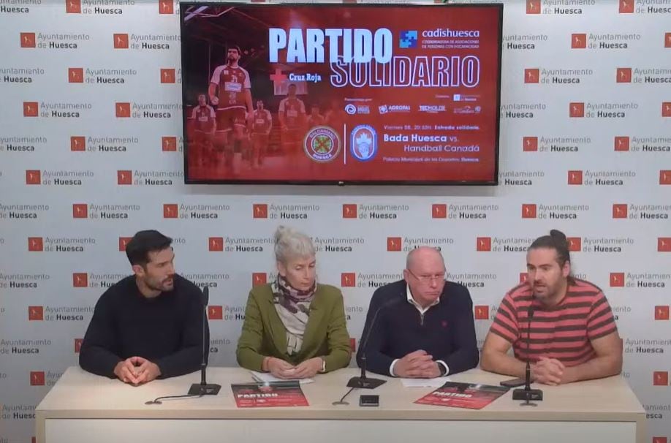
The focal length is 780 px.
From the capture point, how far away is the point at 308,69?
420cm

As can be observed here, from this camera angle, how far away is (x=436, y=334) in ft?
12.3

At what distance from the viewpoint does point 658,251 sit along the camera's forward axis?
4.33 m

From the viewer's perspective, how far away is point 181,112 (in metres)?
4.28

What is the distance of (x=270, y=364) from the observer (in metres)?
3.56

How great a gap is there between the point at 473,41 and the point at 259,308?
181cm

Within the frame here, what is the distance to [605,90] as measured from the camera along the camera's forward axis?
4234 mm

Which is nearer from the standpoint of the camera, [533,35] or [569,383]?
[569,383]

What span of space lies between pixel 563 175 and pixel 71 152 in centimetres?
271

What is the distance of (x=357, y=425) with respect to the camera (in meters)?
3.08

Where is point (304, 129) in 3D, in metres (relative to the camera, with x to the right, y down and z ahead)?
(-0.17, -0.50, 4.24)

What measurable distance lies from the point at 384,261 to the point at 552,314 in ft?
3.44

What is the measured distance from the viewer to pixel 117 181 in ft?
14.2

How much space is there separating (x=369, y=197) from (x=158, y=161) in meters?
1.19

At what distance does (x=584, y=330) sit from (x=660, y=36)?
5.60 ft

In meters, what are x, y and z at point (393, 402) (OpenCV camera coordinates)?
(0.24, 0.73, 3.16)

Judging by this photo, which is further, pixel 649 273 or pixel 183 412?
pixel 649 273

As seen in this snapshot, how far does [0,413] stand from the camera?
4.46 metres

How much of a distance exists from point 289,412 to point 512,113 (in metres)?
2.14

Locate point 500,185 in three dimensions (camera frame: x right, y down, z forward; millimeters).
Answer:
(912, -200, 4312)

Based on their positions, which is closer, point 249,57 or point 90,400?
point 90,400
